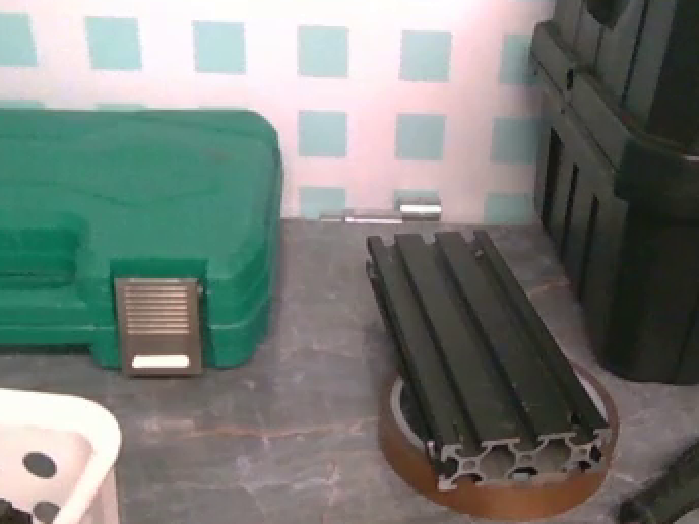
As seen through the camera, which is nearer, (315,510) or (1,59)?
(315,510)

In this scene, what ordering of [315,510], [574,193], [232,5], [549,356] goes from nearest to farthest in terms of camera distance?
[315,510] → [549,356] → [574,193] → [232,5]

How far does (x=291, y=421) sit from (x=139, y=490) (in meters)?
0.07

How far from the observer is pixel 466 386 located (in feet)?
0.94

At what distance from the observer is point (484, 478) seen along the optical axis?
0.895 ft

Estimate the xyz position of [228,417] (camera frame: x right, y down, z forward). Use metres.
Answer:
(-0.049, 0.063, 0.325)

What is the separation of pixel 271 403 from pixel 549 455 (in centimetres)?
12.0

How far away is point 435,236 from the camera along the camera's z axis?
0.39 meters

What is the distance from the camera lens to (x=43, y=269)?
0.36m

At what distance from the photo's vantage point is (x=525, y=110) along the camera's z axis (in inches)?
19.58

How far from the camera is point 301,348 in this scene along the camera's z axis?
1.215 ft

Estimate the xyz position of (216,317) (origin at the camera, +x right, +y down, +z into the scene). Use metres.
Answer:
(-0.055, 0.024, 0.340)

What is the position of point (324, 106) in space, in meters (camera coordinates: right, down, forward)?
(-0.015, -0.096, 0.501)

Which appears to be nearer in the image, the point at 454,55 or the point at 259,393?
the point at 259,393

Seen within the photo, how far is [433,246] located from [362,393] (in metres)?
0.09

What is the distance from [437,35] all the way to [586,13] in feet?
0.40

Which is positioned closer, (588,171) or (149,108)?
(588,171)

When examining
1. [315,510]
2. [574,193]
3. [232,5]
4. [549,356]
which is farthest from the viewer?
[232,5]

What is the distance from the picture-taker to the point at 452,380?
29.2 cm

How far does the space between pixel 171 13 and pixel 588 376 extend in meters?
0.32

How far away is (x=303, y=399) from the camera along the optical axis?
1.103ft

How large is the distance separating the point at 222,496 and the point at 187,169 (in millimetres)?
183

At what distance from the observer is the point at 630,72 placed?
1.035 feet
